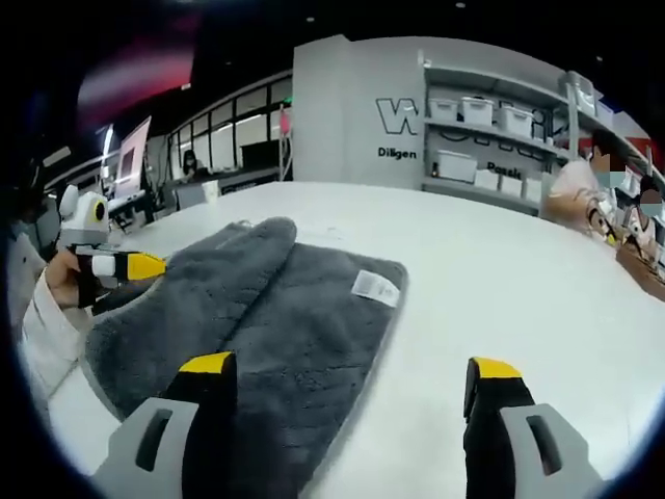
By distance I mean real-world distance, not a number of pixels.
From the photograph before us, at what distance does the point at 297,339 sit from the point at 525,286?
0.312 meters

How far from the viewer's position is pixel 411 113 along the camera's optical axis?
2034 millimetres

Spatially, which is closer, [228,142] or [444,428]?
[444,428]

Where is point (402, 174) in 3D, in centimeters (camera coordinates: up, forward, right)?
(99.7, 239.5, 68.2)

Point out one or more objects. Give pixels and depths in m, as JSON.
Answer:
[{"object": "white table", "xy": [499, 270], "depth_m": 0.283}]

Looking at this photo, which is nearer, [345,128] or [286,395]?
[286,395]

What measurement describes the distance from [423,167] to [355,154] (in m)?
0.828

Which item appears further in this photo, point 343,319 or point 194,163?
point 194,163

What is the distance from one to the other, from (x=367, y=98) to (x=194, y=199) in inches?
94.96

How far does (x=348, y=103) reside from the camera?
2193 millimetres

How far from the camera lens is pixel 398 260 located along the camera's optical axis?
1.030ft

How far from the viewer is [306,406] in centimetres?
12.1

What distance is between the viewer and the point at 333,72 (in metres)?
2.015

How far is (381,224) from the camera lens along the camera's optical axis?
18.08 inches

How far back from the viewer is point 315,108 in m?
2.298

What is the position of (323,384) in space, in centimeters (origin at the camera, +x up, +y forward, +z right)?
(-8.8, 13.8, -1.5)

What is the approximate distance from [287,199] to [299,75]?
2645 millimetres

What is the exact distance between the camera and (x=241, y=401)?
0.116 meters
